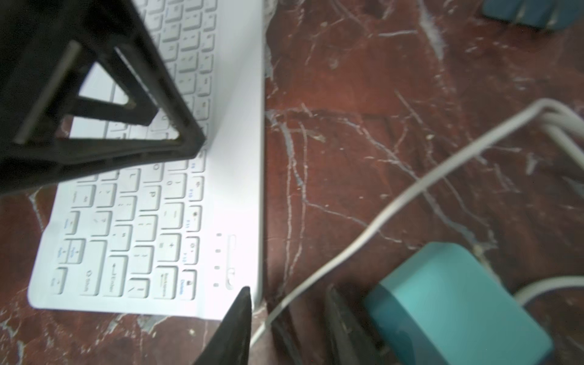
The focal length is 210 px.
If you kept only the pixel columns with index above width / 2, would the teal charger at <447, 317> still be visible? Yes
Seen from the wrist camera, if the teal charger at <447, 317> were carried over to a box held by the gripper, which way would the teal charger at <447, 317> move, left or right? Left
